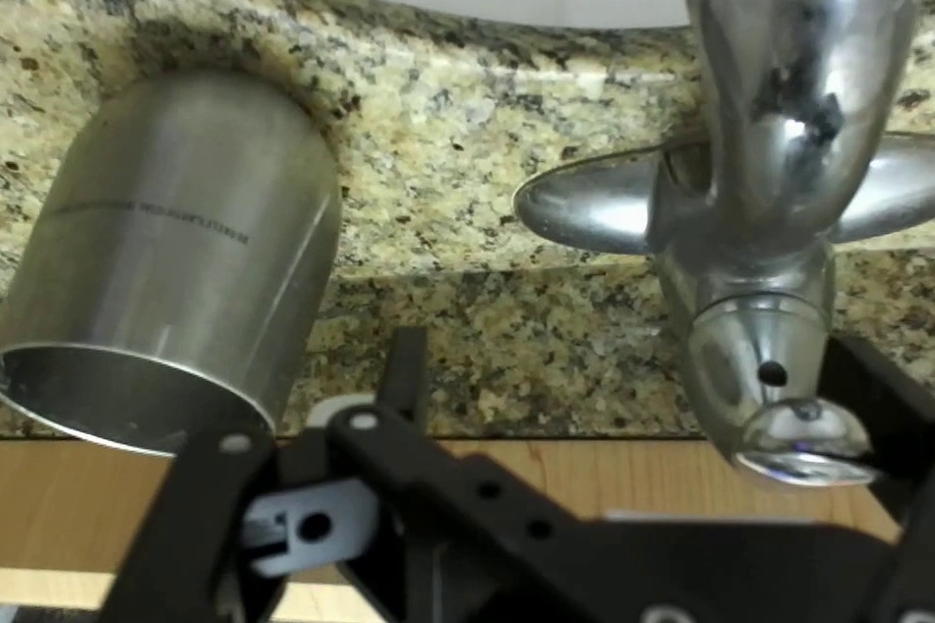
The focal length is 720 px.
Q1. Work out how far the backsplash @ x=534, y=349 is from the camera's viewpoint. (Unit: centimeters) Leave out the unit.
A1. 29.3

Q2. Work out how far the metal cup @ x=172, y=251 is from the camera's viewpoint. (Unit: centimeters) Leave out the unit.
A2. 18.5

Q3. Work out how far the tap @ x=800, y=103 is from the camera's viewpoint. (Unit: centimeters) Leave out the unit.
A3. 13.3

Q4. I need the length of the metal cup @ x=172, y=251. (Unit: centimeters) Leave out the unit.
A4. 12.5

